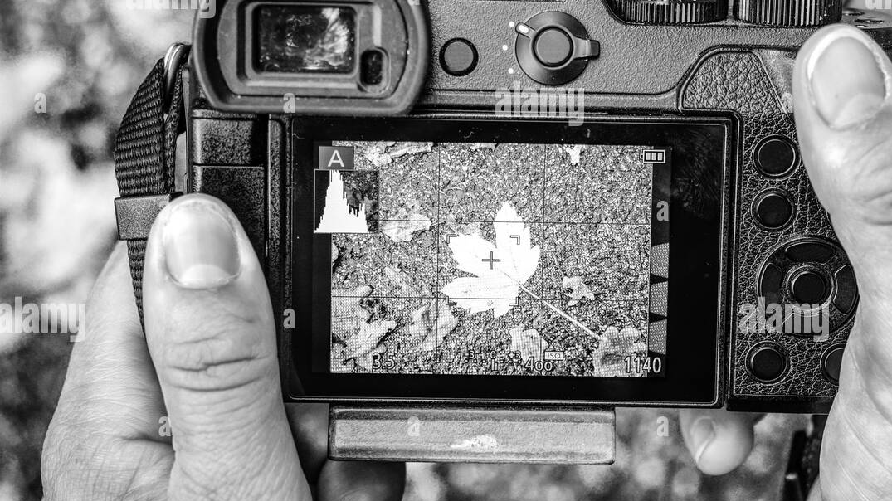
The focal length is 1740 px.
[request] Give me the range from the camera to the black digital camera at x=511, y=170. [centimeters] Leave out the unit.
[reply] 30.8
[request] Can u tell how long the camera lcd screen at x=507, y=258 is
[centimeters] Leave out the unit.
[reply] 7.6
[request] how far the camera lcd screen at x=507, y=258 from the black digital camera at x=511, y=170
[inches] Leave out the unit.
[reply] 0.6
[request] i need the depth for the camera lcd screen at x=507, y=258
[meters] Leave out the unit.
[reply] 0.311
